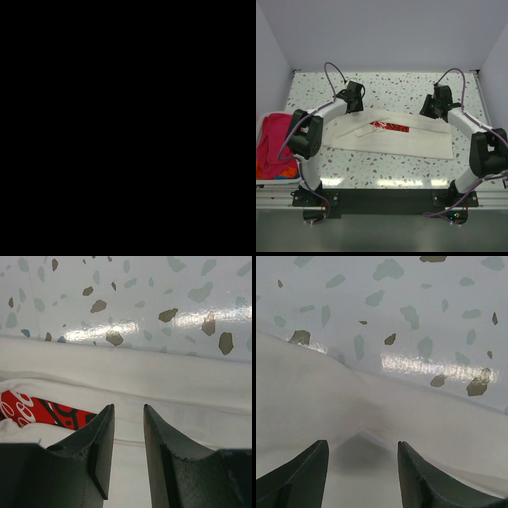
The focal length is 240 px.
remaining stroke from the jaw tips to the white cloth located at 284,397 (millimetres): 44
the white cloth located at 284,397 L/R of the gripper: left
